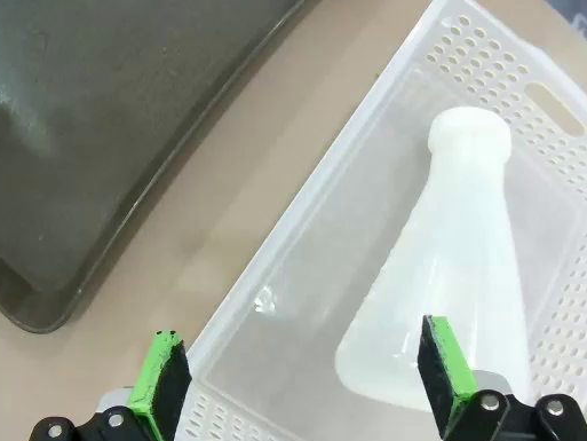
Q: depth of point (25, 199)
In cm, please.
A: About 23.3 cm.
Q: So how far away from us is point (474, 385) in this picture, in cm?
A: It's 9.5 cm away.
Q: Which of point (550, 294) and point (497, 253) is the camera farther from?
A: Farther: point (550, 294)
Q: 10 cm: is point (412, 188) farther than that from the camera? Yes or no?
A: yes
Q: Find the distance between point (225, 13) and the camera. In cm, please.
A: Point (225, 13) sits about 26.6 cm away.
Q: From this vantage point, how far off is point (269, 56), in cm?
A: Maybe 26.9 cm.
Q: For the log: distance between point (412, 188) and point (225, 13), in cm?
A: 17.8 cm or so.
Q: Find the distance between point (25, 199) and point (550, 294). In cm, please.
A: ~38.2 cm
